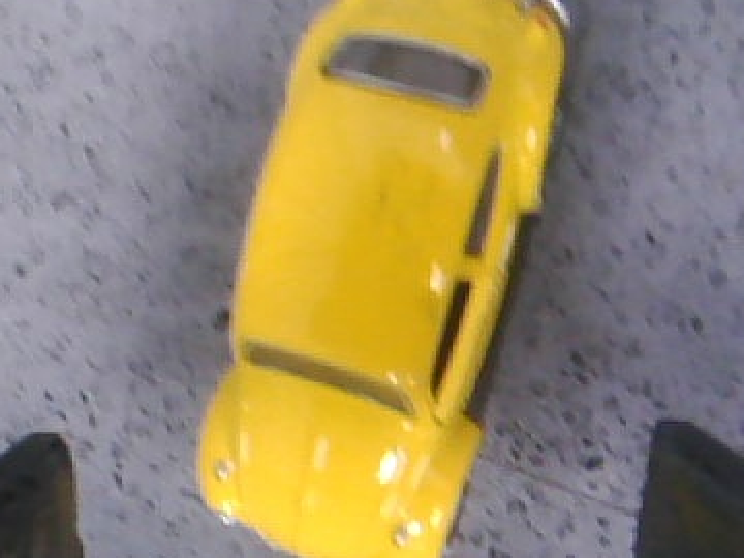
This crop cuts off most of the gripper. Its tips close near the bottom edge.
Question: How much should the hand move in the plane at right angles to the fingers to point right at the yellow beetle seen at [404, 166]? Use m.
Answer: right: 0.009 meters / up: 0.032 meters

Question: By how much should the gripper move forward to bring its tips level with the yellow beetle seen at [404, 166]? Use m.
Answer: 0.050 meters

